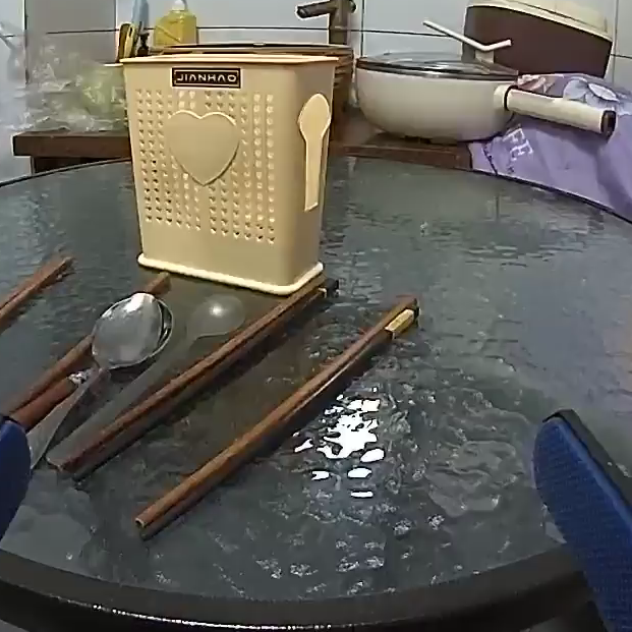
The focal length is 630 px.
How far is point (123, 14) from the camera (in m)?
1.435
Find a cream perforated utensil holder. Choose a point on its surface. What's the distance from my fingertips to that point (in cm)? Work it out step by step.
Where the fingertips would meet: pixel (282, 408), depth ≈ 12.9 cm
Cream perforated utensil holder: pixel (229, 168), depth ≈ 41.3 cm
Forward = object depth − fingertip depth = 41.3 − 12.9 = 28.4 cm
Right of the fingertips ≈ -3.3 cm
Down from the fingertips ≈ -8.1 cm
Total distance = √(forward² + right² + down²) = √(28.4² + (-3.3)² + (-8.1)²) = 29.7 cm
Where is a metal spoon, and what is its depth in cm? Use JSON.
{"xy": [127, 333], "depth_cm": 33.3}
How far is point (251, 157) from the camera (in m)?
0.404
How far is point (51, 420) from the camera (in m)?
0.270
